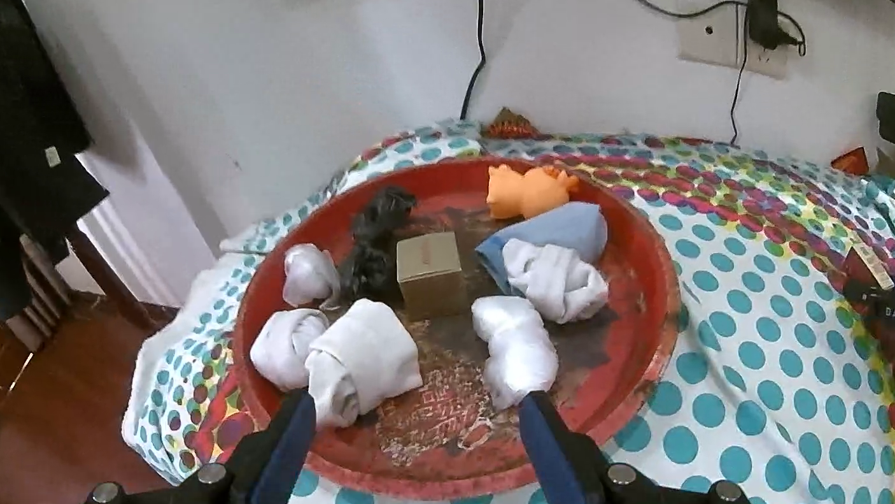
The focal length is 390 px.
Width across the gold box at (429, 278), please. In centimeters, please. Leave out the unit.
4.3

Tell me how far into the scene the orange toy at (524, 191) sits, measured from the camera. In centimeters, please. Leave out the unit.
31.8

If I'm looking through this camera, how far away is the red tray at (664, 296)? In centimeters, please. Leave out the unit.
21.5

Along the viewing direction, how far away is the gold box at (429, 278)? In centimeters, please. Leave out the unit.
26.4

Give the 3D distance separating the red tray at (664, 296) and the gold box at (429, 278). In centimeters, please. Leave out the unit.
15.8

